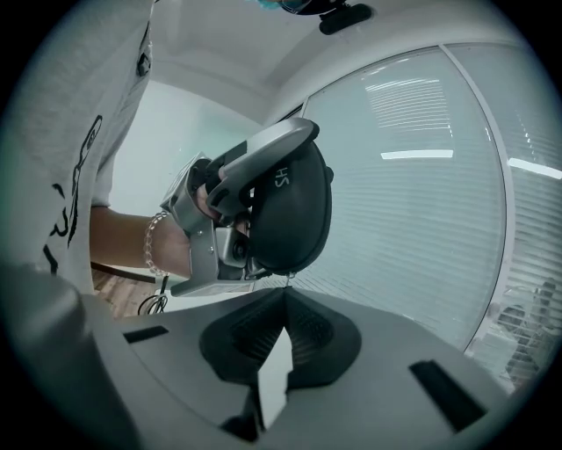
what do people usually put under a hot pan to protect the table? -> a trivet or heat mat
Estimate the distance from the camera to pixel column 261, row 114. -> 174 centimeters.
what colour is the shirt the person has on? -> white with black markings
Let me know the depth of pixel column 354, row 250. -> 44 centimeters.
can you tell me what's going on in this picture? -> a fisheye view of someone in a beaded bracelet holding a grey and black handheld device, with frosted glass panels behind it.
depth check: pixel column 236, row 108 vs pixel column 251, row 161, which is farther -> Pixel column 236, row 108.
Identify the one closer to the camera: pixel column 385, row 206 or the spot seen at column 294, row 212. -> The spot seen at column 294, row 212.
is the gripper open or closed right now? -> the gripper at the bottom looks closed, with its dark tips together.
